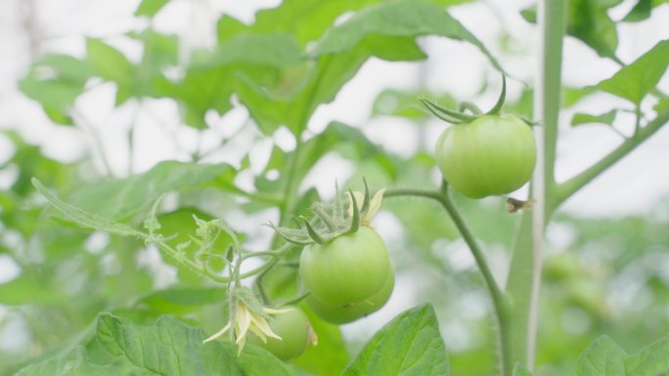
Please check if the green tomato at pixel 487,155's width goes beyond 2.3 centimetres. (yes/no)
yes

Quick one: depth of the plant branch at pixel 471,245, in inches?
23.5 inches

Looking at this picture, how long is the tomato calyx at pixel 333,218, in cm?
4.3 centimetres

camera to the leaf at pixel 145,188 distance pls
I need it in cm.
60.8 centimetres

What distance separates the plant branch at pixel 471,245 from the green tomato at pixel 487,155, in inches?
2.5 inches

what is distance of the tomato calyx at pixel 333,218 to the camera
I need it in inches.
21.4 inches

